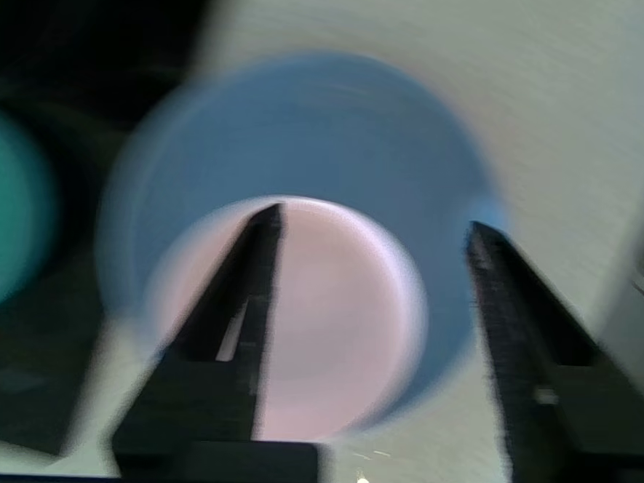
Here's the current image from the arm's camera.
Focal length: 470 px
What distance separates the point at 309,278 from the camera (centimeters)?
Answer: ~27.4 centimeters.
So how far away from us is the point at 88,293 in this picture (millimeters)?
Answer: ~264 millimeters.
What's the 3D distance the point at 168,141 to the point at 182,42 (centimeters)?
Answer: ~5.2 centimeters.
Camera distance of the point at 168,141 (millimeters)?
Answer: ~254 millimeters.
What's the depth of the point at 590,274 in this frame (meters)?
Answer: ~0.309 meters.
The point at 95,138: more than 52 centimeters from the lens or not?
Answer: No.
